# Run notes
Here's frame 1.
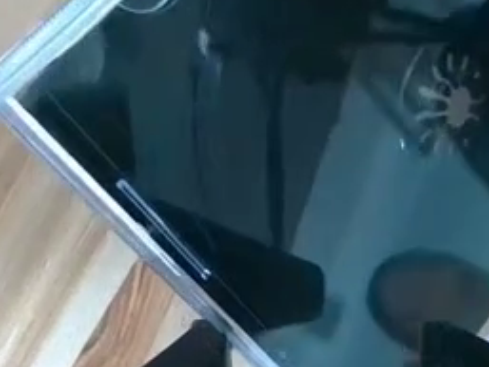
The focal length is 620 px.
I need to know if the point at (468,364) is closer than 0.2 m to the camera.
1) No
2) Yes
2
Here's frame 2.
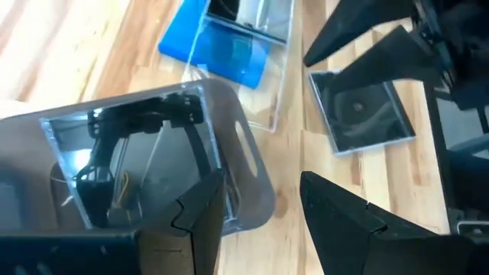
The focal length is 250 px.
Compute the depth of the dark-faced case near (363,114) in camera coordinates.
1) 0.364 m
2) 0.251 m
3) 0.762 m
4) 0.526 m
1
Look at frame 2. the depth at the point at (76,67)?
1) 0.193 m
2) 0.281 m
2
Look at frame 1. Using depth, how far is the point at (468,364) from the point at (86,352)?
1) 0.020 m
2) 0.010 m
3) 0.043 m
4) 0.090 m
4
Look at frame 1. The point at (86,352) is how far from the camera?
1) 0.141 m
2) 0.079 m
1
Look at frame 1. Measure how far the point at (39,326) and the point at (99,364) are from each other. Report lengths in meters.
0.017 m
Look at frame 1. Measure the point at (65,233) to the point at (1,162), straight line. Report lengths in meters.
0.019 m
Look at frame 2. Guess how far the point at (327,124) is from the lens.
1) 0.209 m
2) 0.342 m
2
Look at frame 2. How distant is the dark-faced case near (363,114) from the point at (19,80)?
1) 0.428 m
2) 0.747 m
1
